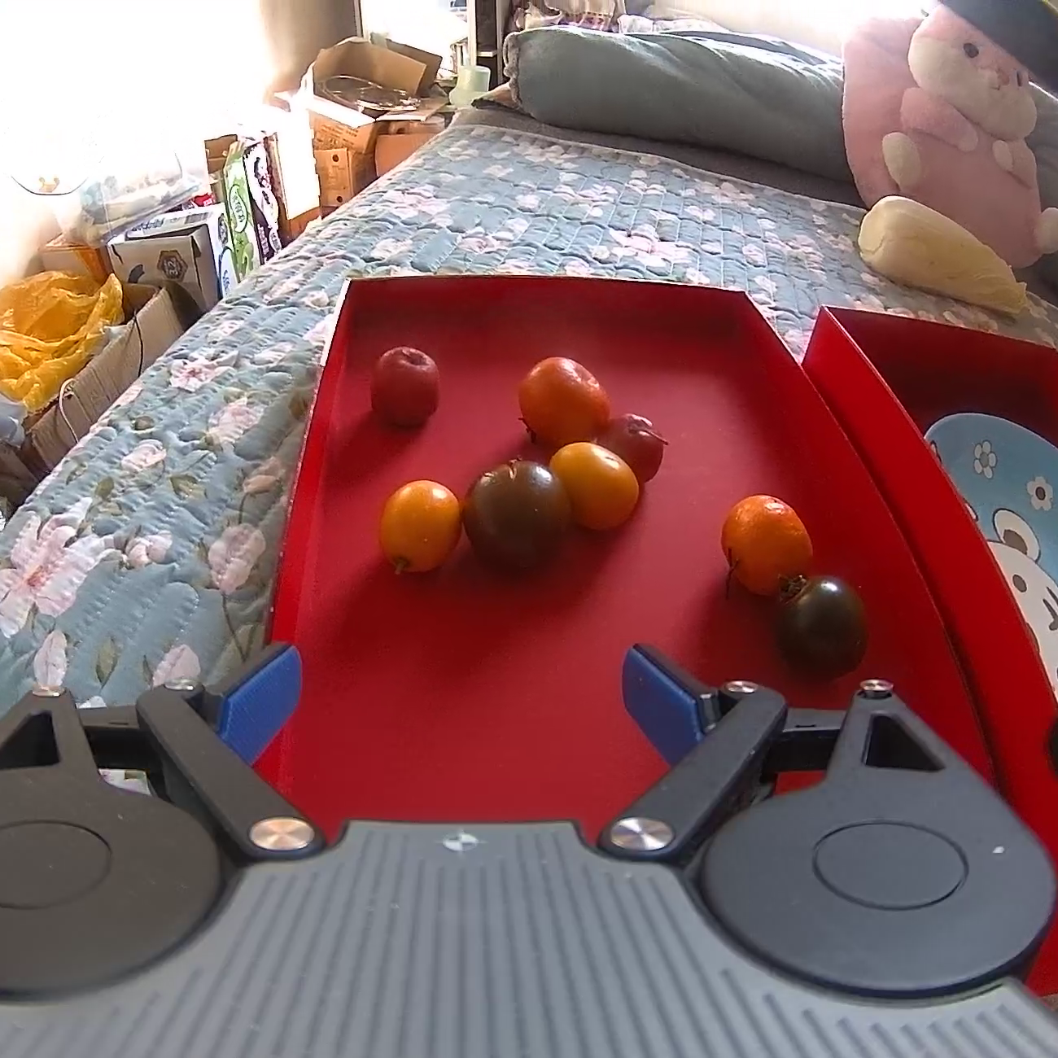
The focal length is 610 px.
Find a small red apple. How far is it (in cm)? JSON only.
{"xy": [405, 376], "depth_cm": 27.1}
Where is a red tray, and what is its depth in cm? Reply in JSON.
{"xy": [460, 692], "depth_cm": 20.0}
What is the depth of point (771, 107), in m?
0.58
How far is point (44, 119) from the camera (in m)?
0.82
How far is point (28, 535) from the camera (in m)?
0.24
